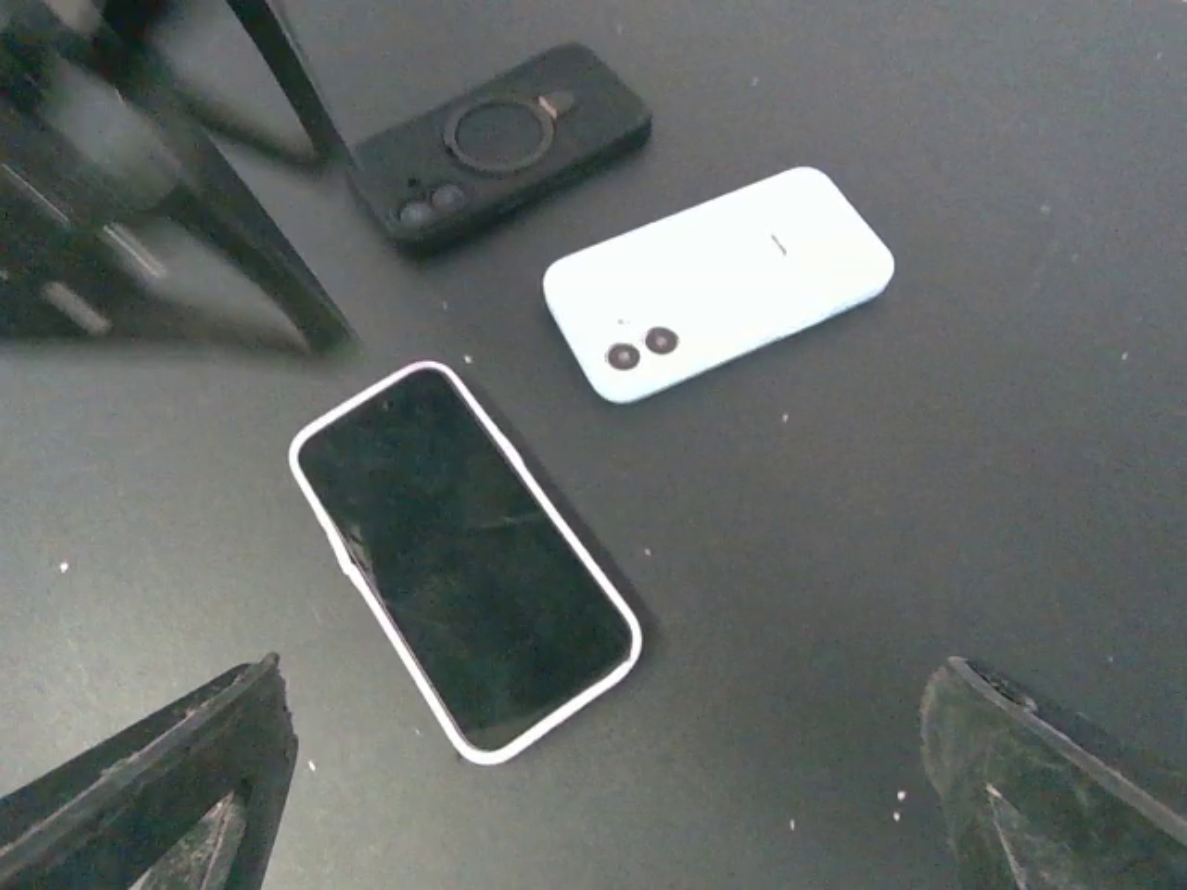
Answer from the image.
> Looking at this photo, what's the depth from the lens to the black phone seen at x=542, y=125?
About 0.365 m.
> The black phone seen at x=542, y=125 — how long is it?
About 0.149 m.
